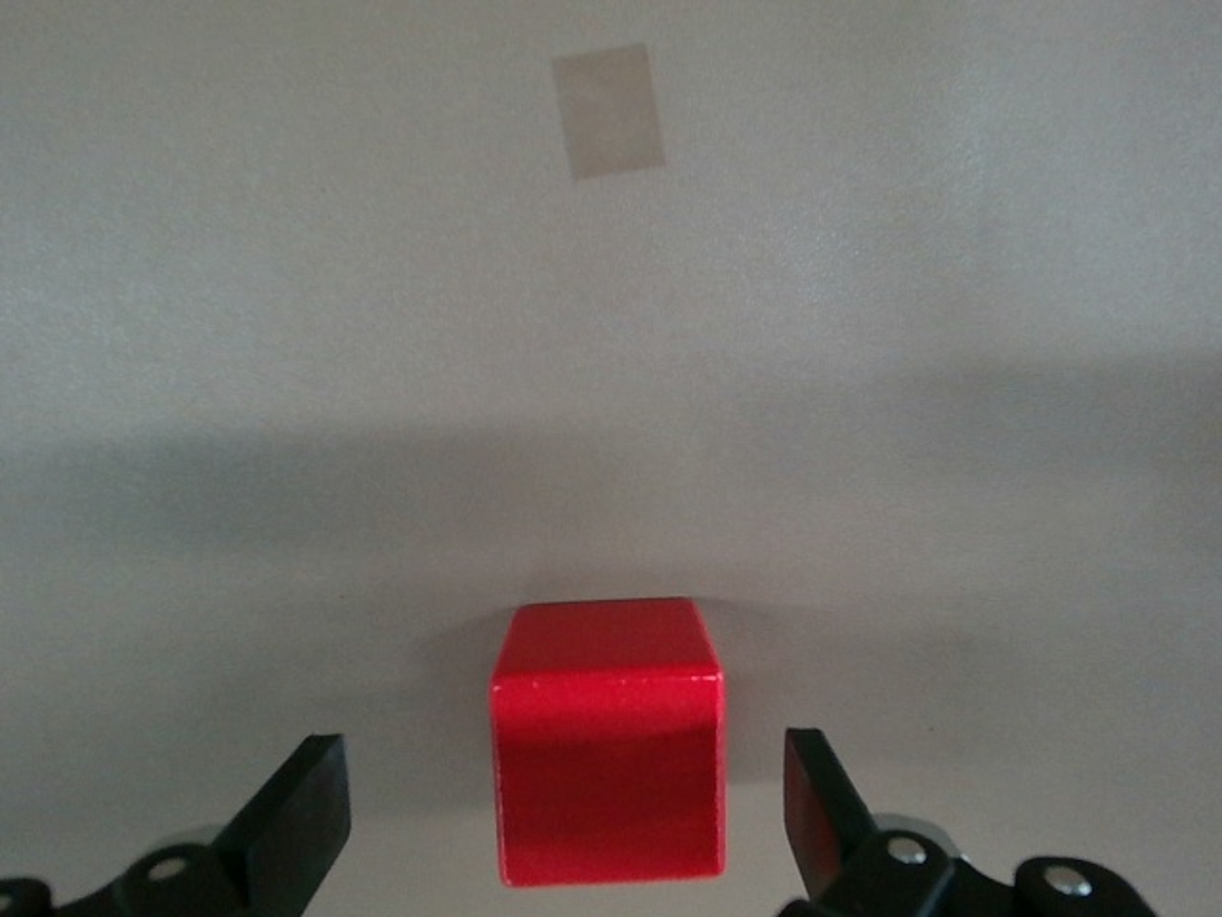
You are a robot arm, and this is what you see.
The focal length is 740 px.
[INFO] width (the red block): 5 cm
[INFO] depth reading for the red block: 15 cm
